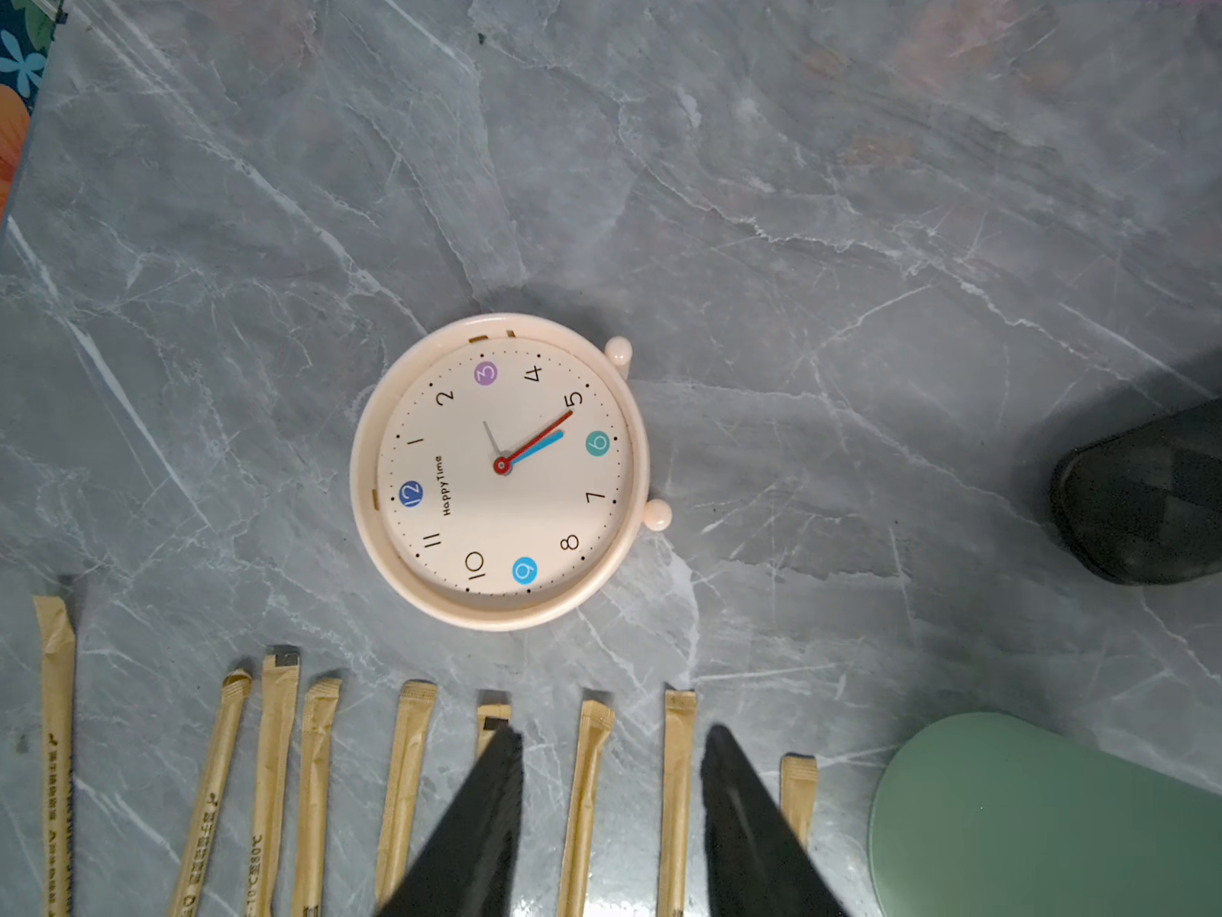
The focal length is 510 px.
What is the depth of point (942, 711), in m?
0.222
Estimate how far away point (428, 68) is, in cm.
29.1
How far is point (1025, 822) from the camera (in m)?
0.146
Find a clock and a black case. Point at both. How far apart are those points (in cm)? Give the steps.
Clock: at (502, 504), depth ≈ 21.5 cm
Black case: at (1143, 517), depth ≈ 20.4 cm
Offset in the image plane ≈ 25.9 cm
Depth offset = 21.5 − 20.4 = 1.1 cm
Straight-line distance = √(offset in the image plane² + depth offset²) = √(25.9² + 1.1²) = 25.9 cm
